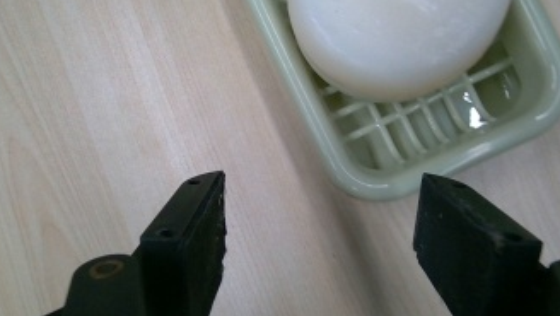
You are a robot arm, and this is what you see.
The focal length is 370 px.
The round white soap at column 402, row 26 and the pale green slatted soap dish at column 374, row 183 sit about 5.1cm from each other.
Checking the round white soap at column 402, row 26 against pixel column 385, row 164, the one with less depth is the round white soap at column 402, row 26.
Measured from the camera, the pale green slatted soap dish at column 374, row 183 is 12.7cm away.
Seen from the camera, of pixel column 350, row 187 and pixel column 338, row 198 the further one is pixel column 338, row 198.
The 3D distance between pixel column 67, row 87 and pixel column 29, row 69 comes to 2.1cm.
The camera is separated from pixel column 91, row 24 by 17.3cm.
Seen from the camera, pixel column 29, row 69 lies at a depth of 17.7cm.
